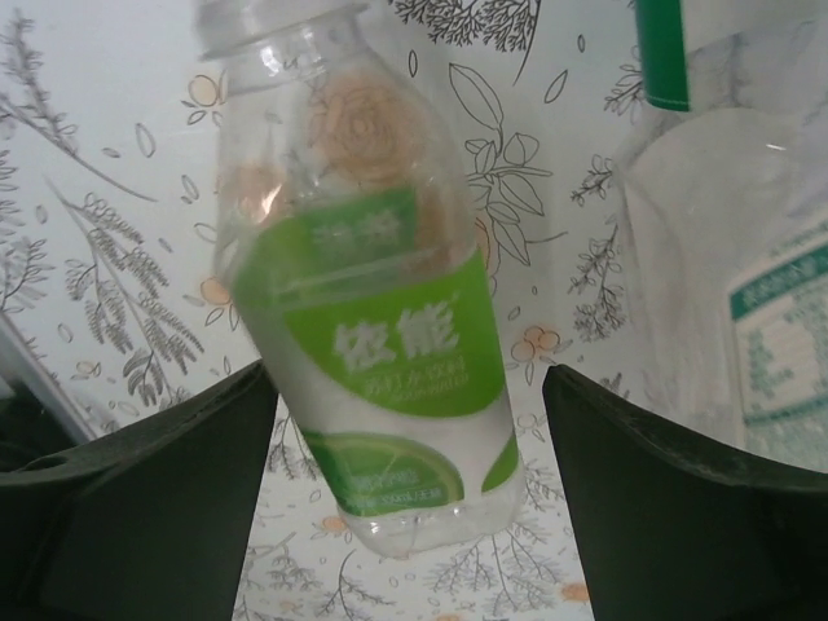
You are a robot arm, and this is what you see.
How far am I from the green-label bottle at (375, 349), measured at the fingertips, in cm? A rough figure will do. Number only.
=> 4
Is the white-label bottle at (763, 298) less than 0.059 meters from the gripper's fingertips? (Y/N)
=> N
